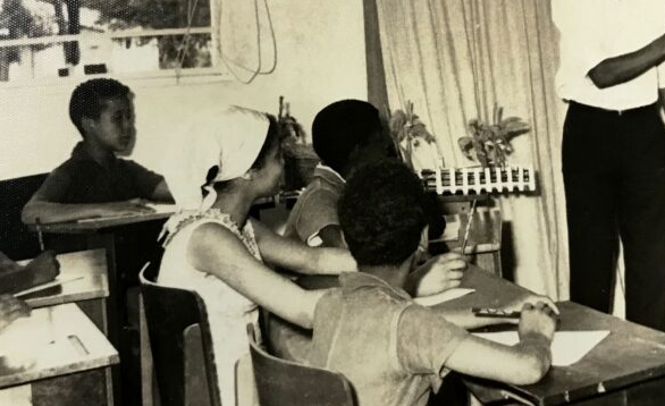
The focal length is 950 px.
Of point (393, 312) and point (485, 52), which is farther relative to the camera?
point (485, 52)

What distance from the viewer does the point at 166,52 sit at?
270cm

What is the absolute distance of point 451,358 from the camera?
1.56m

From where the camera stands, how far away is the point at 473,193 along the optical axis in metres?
3.03

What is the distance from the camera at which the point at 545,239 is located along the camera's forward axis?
3.17 meters

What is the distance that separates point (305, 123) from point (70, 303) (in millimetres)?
908

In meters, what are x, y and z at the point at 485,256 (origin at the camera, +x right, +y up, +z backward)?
(0.47, -0.17, -2.93)

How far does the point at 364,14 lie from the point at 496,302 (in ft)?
4.03

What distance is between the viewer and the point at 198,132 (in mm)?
2495

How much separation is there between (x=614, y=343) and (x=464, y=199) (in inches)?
48.5

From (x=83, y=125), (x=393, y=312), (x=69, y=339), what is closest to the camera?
(x=393, y=312)

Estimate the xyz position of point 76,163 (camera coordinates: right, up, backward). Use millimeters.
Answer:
(-720, 111, -2686)

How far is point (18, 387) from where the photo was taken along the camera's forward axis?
2.12 meters

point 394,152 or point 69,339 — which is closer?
point 69,339

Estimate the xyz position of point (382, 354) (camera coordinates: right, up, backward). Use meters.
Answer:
(0.09, -0.26, -1.61)

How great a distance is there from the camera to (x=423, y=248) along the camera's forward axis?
8.81 feet

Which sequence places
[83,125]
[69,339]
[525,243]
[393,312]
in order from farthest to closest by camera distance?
1. [525,243]
2. [83,125]
3. [69,339]
4. [393,312]

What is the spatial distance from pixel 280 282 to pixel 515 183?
3.96 feet

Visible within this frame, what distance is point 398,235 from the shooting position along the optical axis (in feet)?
5.64

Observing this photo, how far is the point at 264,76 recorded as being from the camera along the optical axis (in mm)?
2903

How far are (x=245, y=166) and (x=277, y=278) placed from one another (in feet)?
1.40

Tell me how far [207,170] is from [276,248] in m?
0.29

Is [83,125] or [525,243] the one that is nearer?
[83,125]
